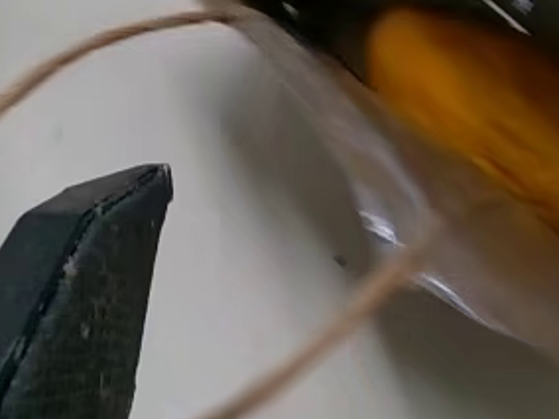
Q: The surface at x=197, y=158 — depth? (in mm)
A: 279 millimetres
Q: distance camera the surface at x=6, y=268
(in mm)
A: 73 millimetres
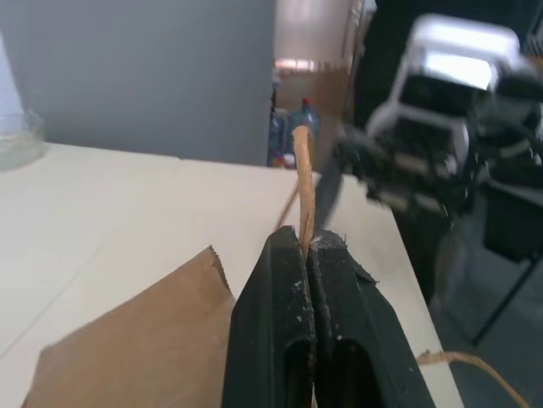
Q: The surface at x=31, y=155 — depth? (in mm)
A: 602 millimetres
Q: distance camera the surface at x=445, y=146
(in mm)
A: 180 millimetres
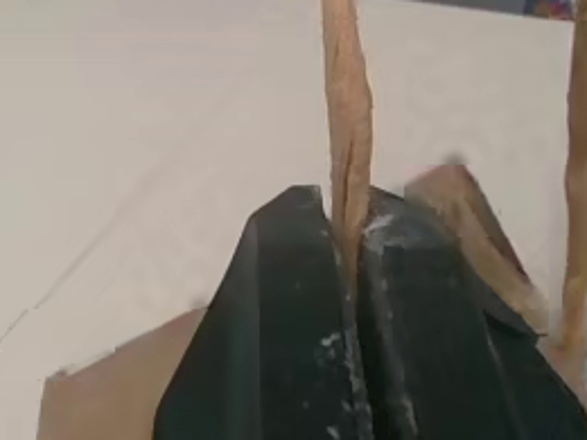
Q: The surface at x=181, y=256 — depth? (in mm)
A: 416 millimetres
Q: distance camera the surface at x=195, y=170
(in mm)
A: 471 millimetres
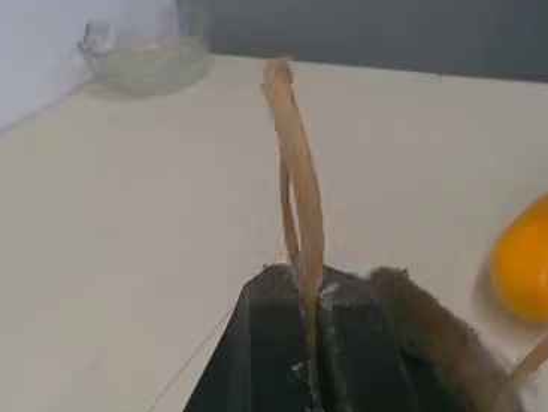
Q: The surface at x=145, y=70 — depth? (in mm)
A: 673 millimetres
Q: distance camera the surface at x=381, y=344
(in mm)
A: 69 millimetres
